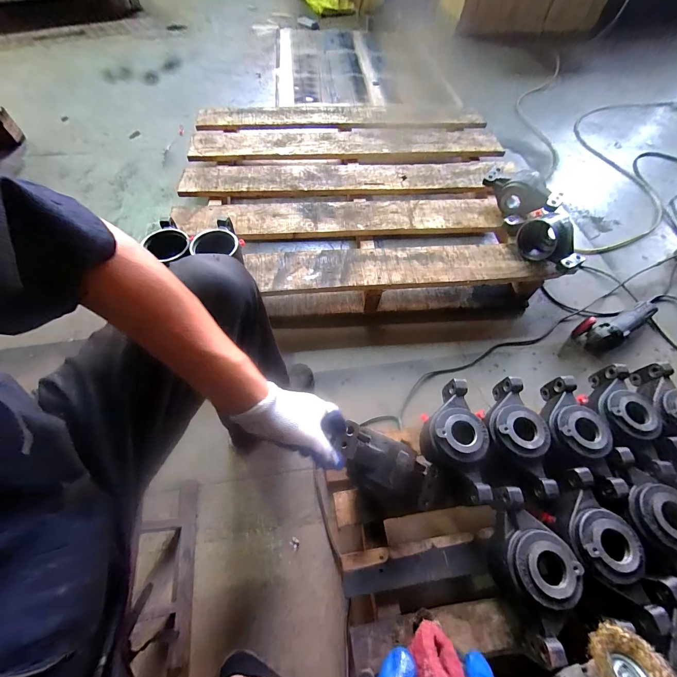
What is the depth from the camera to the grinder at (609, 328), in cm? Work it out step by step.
Edge pixels: (570, 336), (656, 312)
Physical span across the view: about 26.3 cm
Span in pixels = sqrt((656 - 570)^2 + (336 - 312)^2) = 89 px
Focal length: about 320 px
Distance = focal length * physical span / span in pixels = 320 * 26.3 / 89 = 94.6 cm
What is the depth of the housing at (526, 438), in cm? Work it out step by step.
Edge pixels: (493, 388), (557, 497)
Physical span across the view: about 24.9 cm
Span in pixels = sqrt((557 - 493)^2 + (497 - 388)^2) = 126 px
Distance = focal length * physical span / span in pixels = 320 * 24.9 / 126 = 63.2 cm
